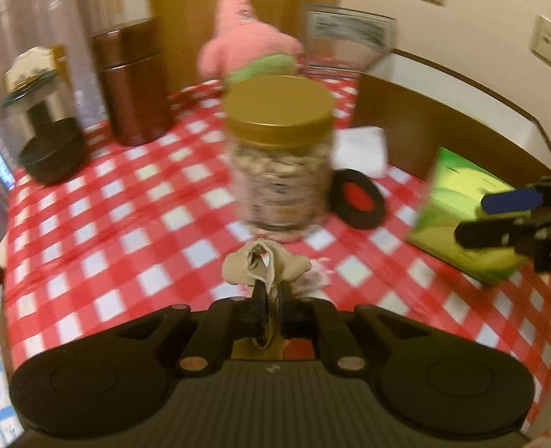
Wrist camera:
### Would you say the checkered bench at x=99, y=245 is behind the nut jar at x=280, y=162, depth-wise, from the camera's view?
yep

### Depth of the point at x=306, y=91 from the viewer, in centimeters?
20.4 cm

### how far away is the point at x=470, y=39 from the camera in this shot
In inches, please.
13.8 in

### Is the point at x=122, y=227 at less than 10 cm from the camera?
nope

